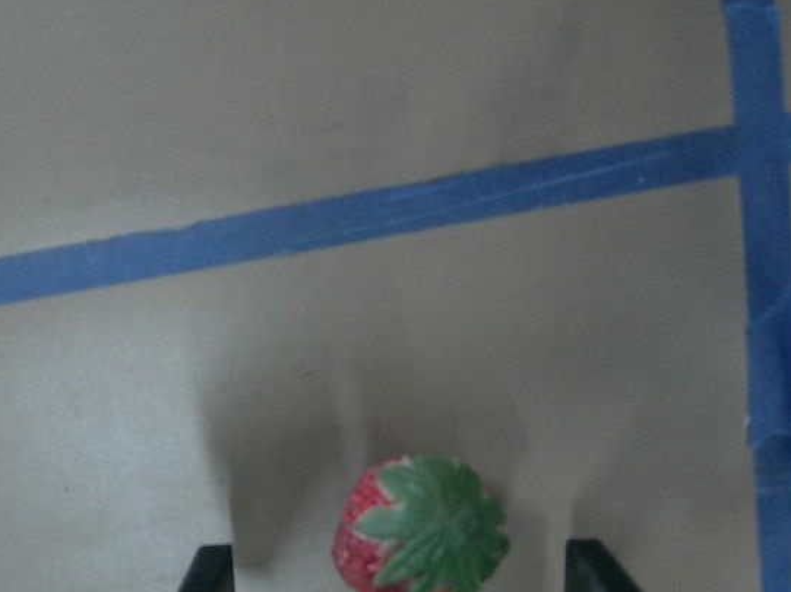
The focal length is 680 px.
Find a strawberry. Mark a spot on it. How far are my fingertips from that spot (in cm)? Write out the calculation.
Where the fingertips would meet: pixel (397, 569), depth ≈ 16.0 cm
Strawberry: pixel (420, 541), depth ≈ 12.2 cm
Ahead = object depth - fingertip depth = 12.2 - 16.0 = -3.8 cm
Right of the fingertips ≈ 0.1 cm
Down from the fingertips ≈ -1.9 cm
Total distance = √(ahead² + right² + down²) = √((-3.8)² + 0.1² + (-1.9)²) = 4.2 cm
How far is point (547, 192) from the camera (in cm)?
14.0
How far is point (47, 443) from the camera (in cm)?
15.3
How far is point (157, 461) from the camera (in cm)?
15.3
